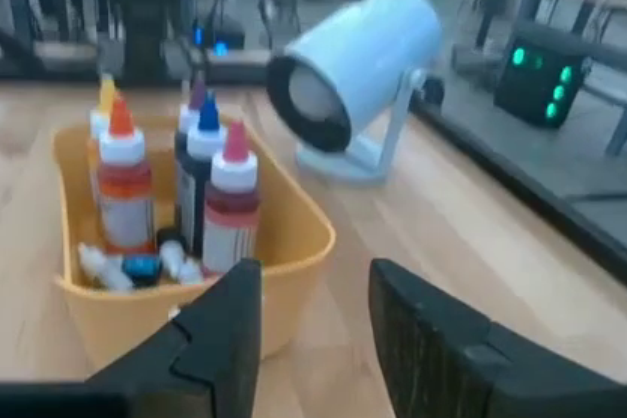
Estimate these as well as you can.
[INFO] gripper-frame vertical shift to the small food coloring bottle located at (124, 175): 1.3 inches down
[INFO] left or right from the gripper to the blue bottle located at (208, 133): left
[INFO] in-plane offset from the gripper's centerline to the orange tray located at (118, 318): 3.3 inches left, 2.8 inches down
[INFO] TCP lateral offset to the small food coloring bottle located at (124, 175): 4.2 inches left
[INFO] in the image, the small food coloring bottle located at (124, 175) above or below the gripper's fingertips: above
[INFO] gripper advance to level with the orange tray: 3.8 inches
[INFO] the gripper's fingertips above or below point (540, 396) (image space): above
